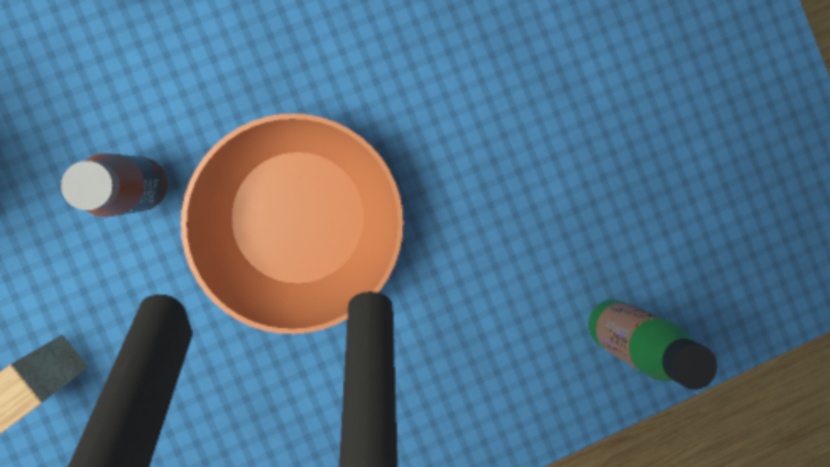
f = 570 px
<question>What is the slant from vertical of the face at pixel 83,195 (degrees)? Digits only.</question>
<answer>90</answer>
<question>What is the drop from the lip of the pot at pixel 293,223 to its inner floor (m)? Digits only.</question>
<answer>0.061</answer>
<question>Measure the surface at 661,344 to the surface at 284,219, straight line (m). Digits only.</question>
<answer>0.287</answer>
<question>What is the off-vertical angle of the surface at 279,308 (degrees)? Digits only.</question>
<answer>19</answer>
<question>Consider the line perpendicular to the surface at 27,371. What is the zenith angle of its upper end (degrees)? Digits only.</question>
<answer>89</answer>
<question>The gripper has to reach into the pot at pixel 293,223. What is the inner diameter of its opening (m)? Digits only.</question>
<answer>0.146</answer>
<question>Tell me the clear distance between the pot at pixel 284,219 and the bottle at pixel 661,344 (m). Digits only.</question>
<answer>0.181</answer>
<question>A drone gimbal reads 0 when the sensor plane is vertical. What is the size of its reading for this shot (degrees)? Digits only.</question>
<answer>80</answer>
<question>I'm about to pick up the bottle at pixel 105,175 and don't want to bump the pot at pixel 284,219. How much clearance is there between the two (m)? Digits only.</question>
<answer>0.029</answer>
